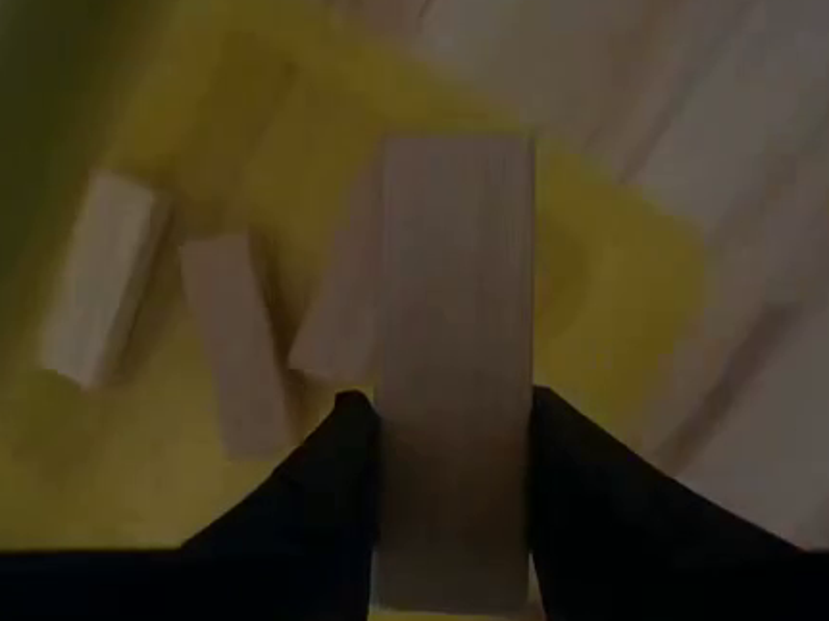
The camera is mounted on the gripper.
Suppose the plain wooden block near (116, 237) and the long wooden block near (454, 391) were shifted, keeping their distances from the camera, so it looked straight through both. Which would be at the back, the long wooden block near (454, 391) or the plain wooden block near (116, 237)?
the plain wooden block
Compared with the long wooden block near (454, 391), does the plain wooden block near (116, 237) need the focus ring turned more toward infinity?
yes
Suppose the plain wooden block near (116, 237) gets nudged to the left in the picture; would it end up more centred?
no
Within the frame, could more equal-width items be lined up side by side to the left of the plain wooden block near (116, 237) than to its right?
no
